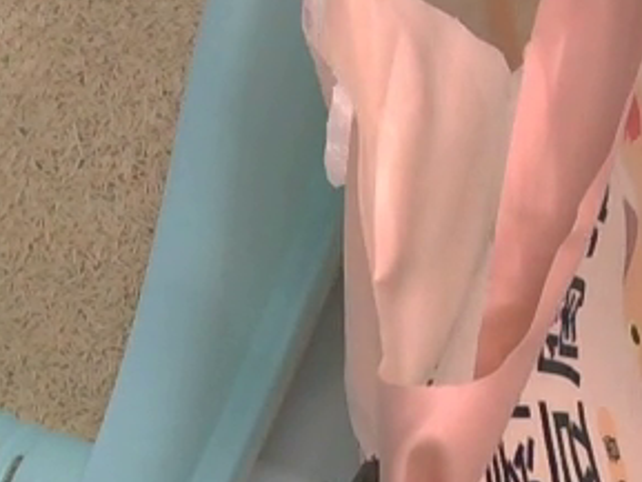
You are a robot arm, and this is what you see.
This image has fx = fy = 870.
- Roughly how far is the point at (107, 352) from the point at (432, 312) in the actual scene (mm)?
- Straight line: 346 millimetres.
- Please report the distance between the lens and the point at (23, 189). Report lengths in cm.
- The depth is 46.6 centimetres.
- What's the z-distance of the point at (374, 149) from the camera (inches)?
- Somewhere near 4.6 inches.
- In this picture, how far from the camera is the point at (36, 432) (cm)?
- Approximately 34.6 centimetres.
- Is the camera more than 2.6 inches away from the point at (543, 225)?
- yes
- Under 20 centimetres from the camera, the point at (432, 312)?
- yes
